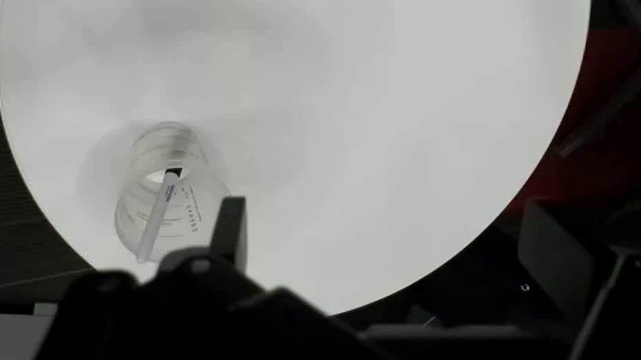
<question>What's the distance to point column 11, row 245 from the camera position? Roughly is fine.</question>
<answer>1232 mm</answer>
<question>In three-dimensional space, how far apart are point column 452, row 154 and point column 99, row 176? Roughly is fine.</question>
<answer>387 mm</answer>
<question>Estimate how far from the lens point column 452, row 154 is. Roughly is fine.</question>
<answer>607 mm</answer>
